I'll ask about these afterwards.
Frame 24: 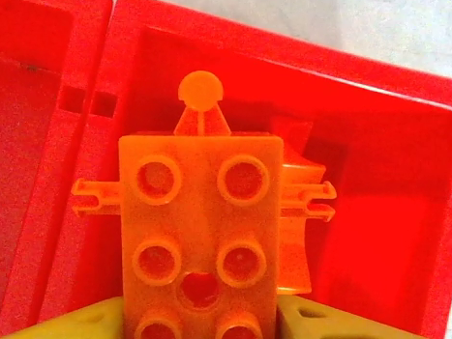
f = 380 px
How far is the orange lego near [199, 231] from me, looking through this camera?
About 76 mm from the camera.
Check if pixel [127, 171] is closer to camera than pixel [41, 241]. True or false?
true
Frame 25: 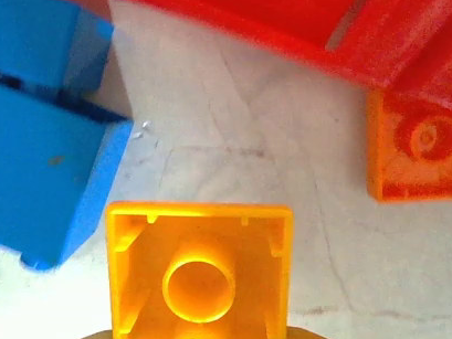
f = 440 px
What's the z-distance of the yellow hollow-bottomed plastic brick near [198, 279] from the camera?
About 81 mm.
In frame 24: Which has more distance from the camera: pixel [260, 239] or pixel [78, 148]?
My answer is pixel [78, 148].
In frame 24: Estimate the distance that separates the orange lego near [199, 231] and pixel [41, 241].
Roughly 54 mm.
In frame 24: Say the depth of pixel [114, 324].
The camera is 73 mm from pixel [114, 324].
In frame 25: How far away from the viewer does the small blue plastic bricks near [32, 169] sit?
About 100 mm.
